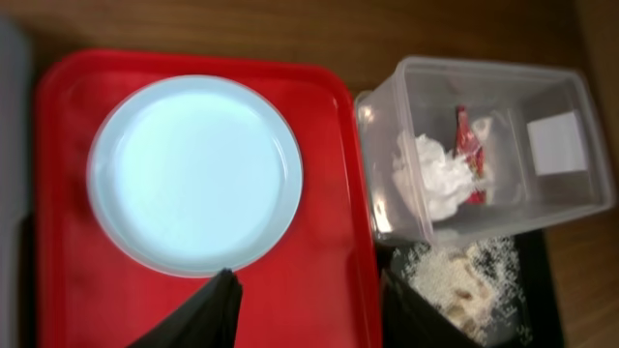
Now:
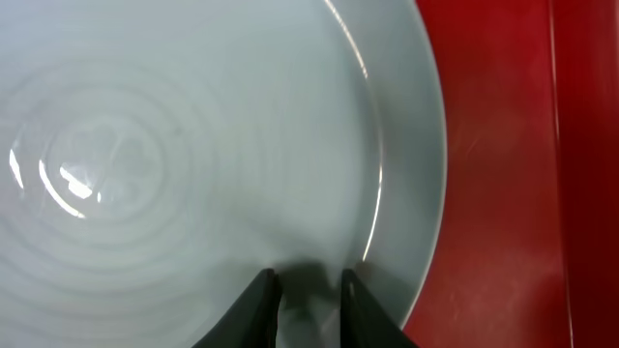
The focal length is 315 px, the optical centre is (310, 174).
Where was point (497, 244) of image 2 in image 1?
[329, 210]
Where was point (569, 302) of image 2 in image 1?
[354, 232]
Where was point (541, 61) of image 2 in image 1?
[341, 153]
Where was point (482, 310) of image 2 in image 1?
[325, 232]
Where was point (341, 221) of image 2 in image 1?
[278, 197]
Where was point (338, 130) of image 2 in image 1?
[278, 169]
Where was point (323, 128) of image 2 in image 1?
[274, 168]
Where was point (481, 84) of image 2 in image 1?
[322, 159]
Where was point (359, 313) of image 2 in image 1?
on the gripper
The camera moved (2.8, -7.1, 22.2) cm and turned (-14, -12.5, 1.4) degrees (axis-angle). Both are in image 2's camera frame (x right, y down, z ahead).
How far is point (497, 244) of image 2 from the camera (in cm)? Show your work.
Same point in image 1: (329, 210)
Lens distortion: small
Without the rotation = (329, 210) rotated by (14, 12.5, -1.4) degrees = (400, 131)
Disparity in y = 131 - 244 = -113 px
Pixels from centre = 131 - 174 = -43 px
Depth = (focal length · move down - pixels from centre · move ahead) / disparity = (315 · (-7.1) - (-43) · 22.2) / (-113) = (-2236.5 - (-954.6)) / (-113) = -1281.9 / (-113) = 11.3 cm
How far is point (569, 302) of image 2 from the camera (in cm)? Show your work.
Same point in image 1: (354, 232)
Lens distortion: small
Without the rotation = (354, 232) rotated by (14, 12.5, -1.4) degrees = (427, 153)
Disparity in y = 153 - 302 = -149 px
Pixels from centre = 153 - 174 = -21 px
Depth = (focal length · move down - pixels from centre · move ahead) / disparity = (315 · (-7.1) - (-21) · 22.2) / (-149) = (-2236.5 - (-466.2)) / (-149) = -1770.3 / (-149) = 11.9 cm
